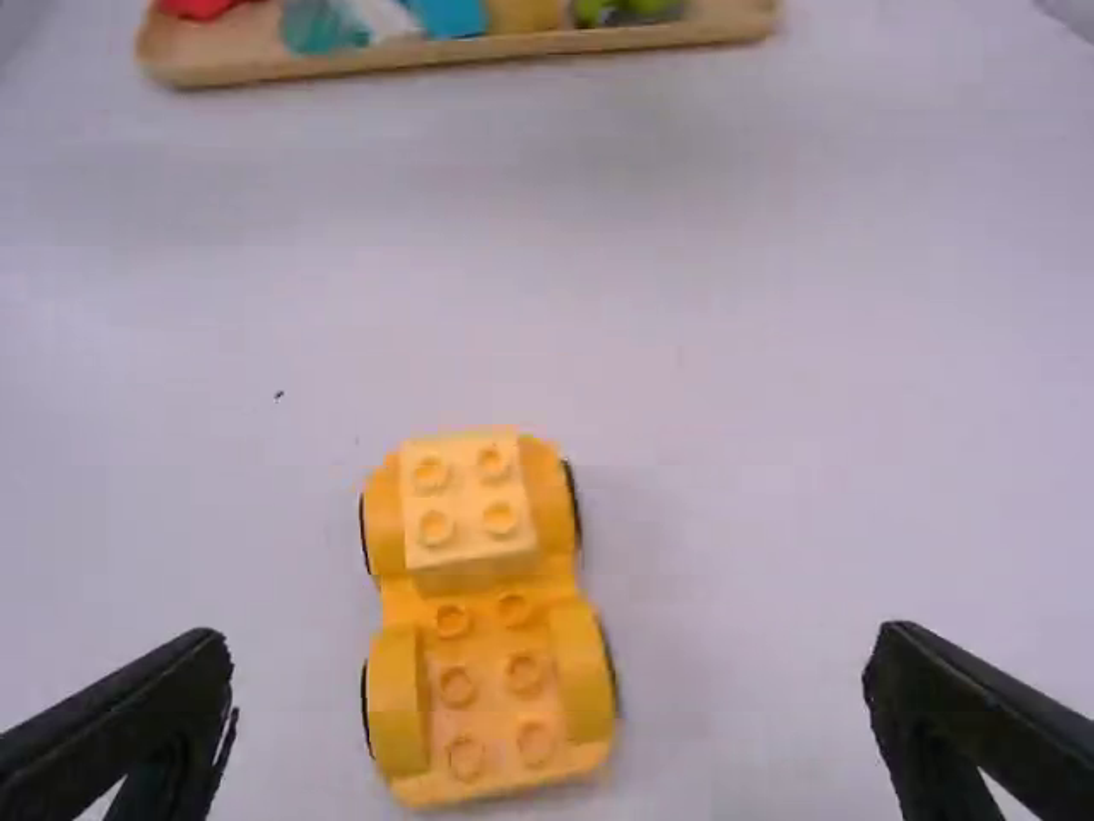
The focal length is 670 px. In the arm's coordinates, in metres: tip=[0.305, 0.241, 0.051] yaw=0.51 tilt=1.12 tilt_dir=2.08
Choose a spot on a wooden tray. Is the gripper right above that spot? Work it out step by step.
Wooden tray: pixel (429, 57)
Going straight down, the gripper lands at: (552, 770)
Error right in the picture ≈ -0.068 m
Error up in the picture ≈ 0.359 m
Picture right, in the arm's axes = (cos(yaw), sin(yaw)) = (cos(0.51), sin(0.51)) = (0.873, 0.488)
Picture up, in the arm's axes = (-sin(yaw), cos(yaw)) = (-0.488, 0.873)
Move = error right × picture right + error up × picture up = -0.068 × (0.873, 0.488) + 0.359 × (-0.488, 0.873) = (-0.235, 0.280) m
New position = tip + move = (0.305, 0.241) + (-0.235, 0.280) = (0.070, 0.521) m
Length of the move = √((-0.235)² + 0.280²) = 0.366 m
Lined up (within 0.02 m)? 0.366 ≥ 0.02, so no
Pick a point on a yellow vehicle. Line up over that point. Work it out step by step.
Yellow vehicle: pixel (488, 669)
Going straight down, the gripper lands at: (552, 770)
Error right in the picture ≈ -0.016 m
Error up in the picture ≈ 0.021 m
Picture right, in the arm's axes = (cos(yaw), sin(yaw)) = (cos(0.51), sin(0.51)) = (0.873, 0.488)
Picture up, in the arm's axes = (-sin(yaw), cos(yaw)) = (-0.488, 0.873)
Move = error right × picture right + error up × picture up = -0.016 × (0.873, 0.488) + 0.021 × (-0.488, 0.873) = (-0.024, 0.011) m
New position = tip + move = (0.305, 0.241) + (-0.024, 0.011) = (0.281, 0.252) m
Length of the move = √((-0.024)² + 0.011²) = 0.026 m
Lined up before moving (within 0.02 m)? 0.026 ≥ 0.02, so no
